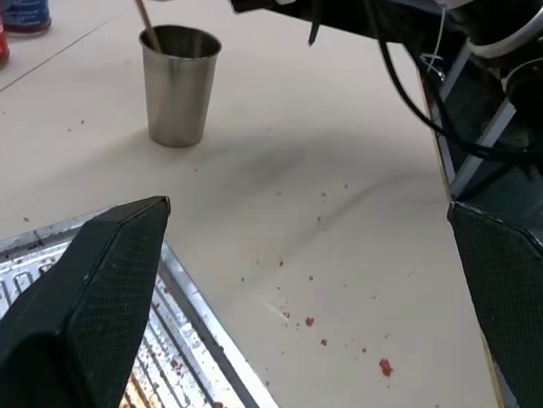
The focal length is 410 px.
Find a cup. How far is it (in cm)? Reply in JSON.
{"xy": [178, 73], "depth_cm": 30.3}
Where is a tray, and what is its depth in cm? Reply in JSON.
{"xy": [193, 386], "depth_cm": 19.9}
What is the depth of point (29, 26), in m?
0.452
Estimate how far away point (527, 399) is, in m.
0.071
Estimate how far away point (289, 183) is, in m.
0.347
